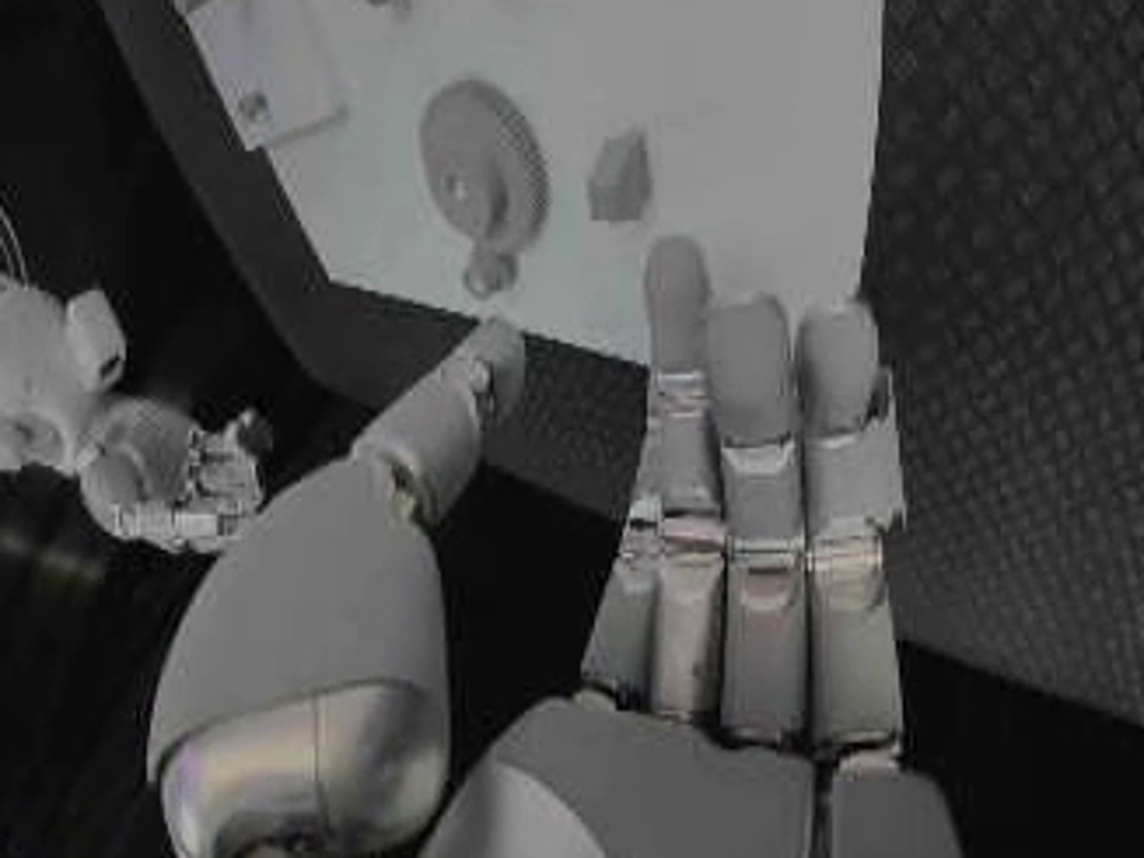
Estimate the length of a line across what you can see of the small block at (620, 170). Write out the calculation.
Physical size ≈ 2.4 cm
Opposite edges: (620, 134), (620, 222)
Apparent size = 222 - 134 = 88 px
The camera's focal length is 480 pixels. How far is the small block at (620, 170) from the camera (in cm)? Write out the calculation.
Depth = focal length * physical size / apparent size = 480 * 2.4 / 88 = 13.1 cm
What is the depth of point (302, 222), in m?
0.336
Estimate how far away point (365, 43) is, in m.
0.179
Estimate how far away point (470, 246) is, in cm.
23.6
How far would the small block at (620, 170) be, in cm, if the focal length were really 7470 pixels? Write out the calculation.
Depth = focal length * physical size / apparent size = 7470 * 2.4 / 88 = 203.7 cm
